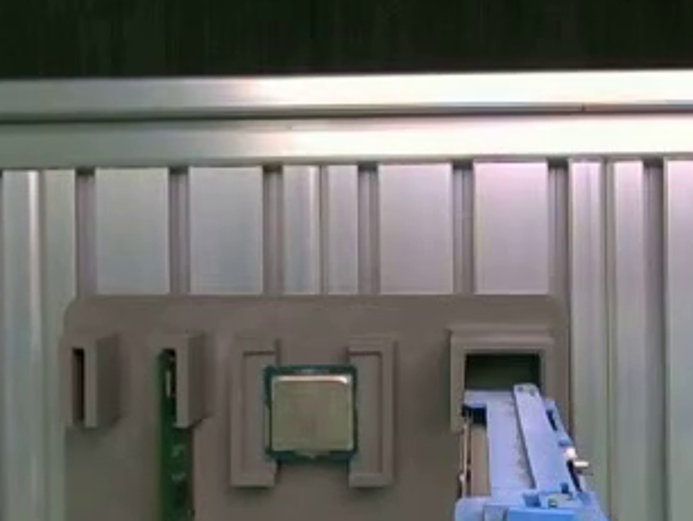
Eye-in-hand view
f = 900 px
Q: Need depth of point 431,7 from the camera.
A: Somewhere near 116.7 cm.
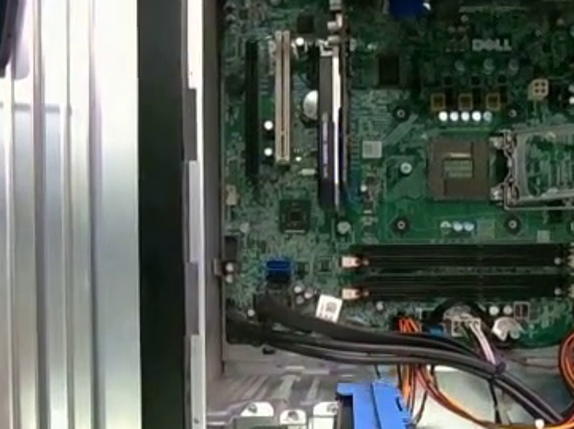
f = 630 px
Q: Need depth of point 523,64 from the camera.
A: Somewhere near 42.1 cm.
